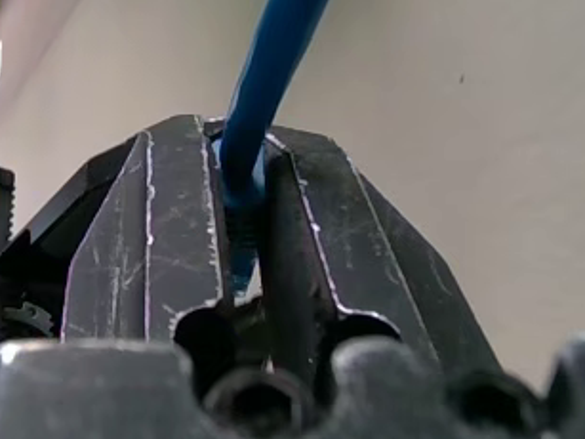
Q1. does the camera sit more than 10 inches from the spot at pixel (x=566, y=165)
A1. No.

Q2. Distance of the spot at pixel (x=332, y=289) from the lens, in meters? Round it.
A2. 0.07 meters.

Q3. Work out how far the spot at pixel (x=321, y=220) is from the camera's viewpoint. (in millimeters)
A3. 76 millimeters.

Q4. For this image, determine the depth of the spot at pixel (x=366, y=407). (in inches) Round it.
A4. 2 inches.

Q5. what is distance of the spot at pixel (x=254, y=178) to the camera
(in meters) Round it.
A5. 0.09 meters.

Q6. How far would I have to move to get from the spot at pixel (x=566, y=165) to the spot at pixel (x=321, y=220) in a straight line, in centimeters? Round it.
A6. 11 centimeters.

